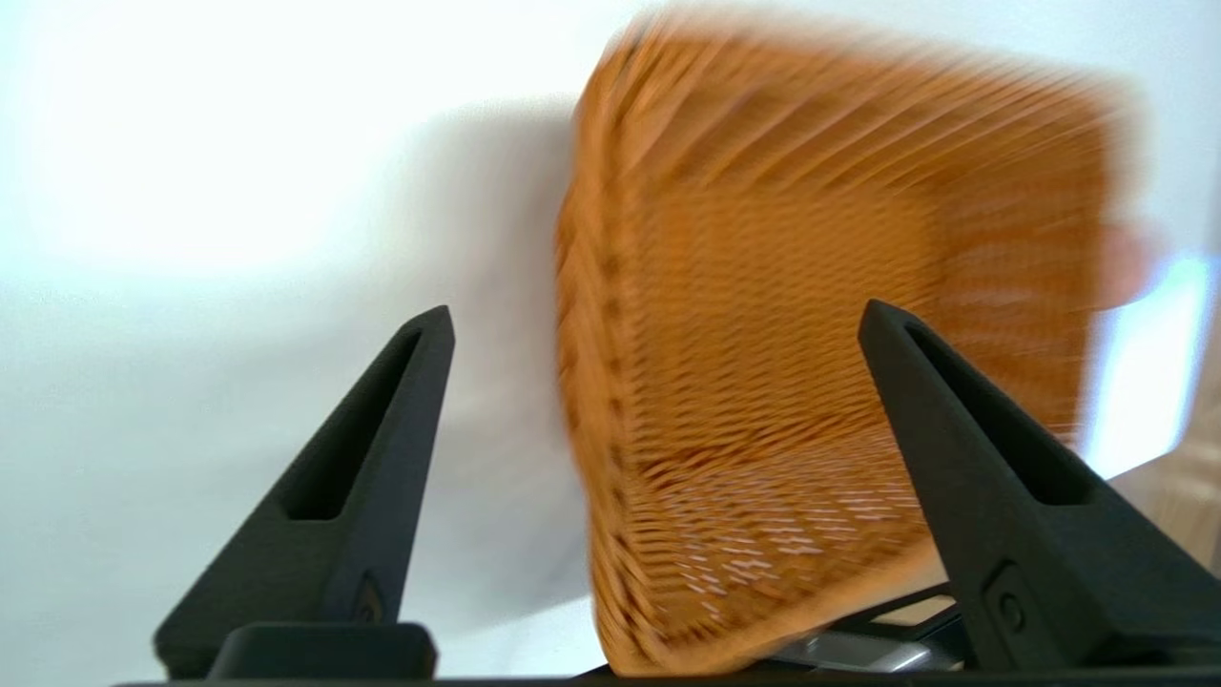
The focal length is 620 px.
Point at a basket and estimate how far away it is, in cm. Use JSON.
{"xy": [816, 177], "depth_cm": 29.3}
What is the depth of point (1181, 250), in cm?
62.8
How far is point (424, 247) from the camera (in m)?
0.229
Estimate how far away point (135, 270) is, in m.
0.184
